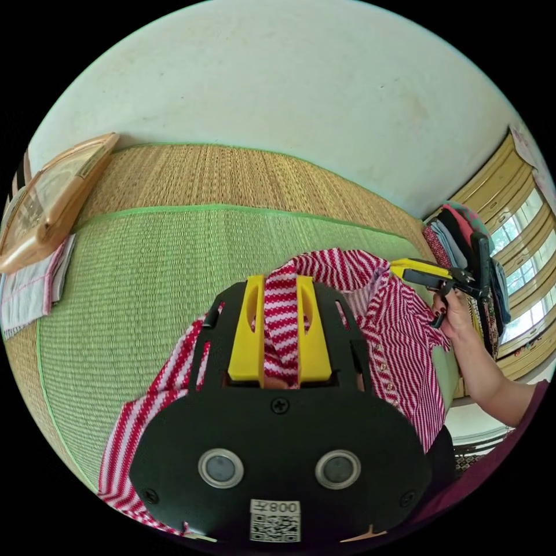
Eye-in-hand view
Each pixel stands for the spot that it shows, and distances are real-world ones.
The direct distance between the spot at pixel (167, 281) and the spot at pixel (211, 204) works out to 21.5 cm.
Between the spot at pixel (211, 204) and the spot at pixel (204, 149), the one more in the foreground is the spot at pixel (211, 204).
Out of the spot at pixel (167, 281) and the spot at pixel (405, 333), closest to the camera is the spot at pixel (167, 281).
